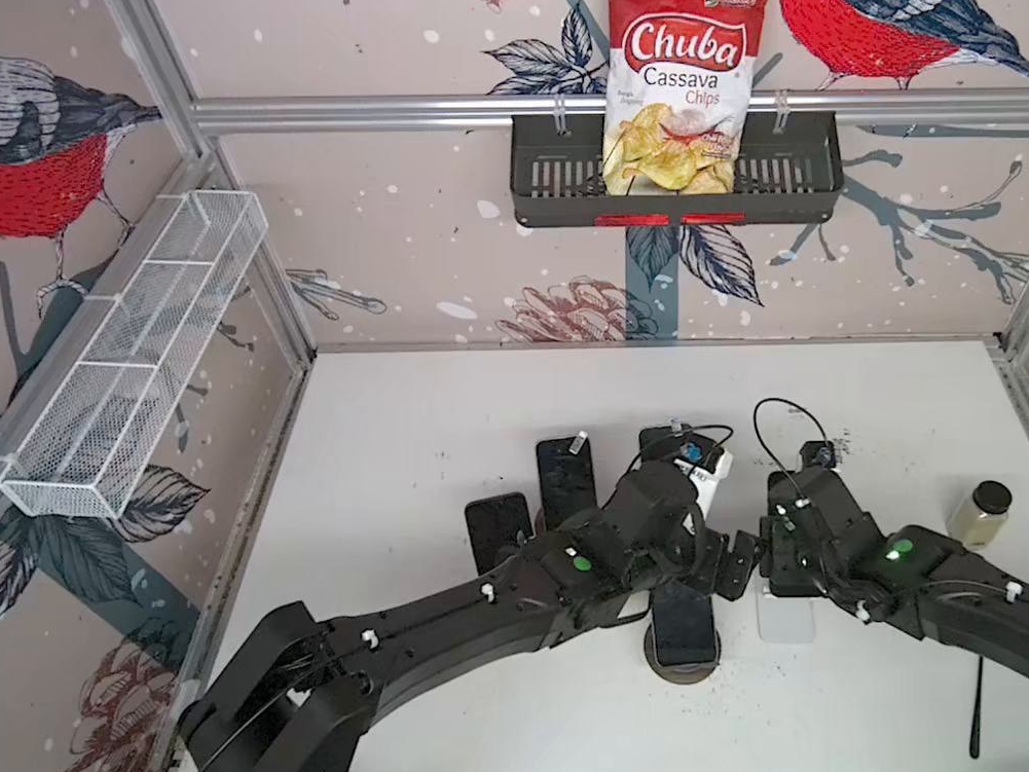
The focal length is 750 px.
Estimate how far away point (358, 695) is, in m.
0.440
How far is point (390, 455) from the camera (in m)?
1.099
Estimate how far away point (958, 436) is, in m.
1.119
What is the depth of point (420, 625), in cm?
50.2
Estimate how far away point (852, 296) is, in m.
1.225
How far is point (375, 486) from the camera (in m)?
1.062
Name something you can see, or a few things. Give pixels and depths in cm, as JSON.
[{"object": "round wooden phone stand", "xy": [684, 674], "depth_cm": 87.6}]
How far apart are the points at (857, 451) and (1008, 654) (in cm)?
47.4
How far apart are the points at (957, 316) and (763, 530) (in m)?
0.661
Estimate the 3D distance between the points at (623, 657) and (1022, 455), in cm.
66.1
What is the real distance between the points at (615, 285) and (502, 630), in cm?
76.0
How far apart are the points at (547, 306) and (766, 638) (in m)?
0.626
